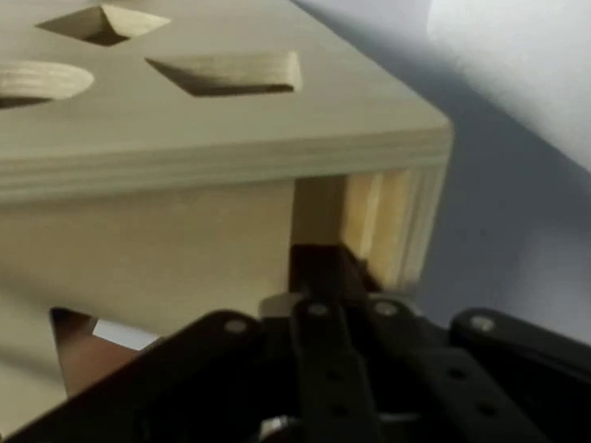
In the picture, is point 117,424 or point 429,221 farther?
point 429,221

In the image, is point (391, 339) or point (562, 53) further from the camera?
point (562, 53)

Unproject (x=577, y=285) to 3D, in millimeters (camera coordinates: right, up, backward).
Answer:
(179, -41, -409)

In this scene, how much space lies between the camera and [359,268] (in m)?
0.157

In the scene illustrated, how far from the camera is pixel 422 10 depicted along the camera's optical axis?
266 millimetres

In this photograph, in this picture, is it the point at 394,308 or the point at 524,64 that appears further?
the point at 524,64

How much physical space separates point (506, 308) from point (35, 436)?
363 mm

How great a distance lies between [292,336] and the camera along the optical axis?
0.120 meters

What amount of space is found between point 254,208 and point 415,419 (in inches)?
2.13

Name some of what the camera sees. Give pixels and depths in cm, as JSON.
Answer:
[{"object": "top panel", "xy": [167, 125], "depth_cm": 11.6}]

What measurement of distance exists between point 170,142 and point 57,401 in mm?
84

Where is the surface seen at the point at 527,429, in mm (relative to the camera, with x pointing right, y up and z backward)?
(32, -29, -89)

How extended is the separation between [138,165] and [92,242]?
0.026 meters

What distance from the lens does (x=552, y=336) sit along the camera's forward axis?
0.124m

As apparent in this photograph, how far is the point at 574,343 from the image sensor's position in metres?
0.122

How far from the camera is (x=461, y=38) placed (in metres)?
0.251

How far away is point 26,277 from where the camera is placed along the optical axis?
124mm

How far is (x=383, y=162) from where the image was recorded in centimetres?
12.5
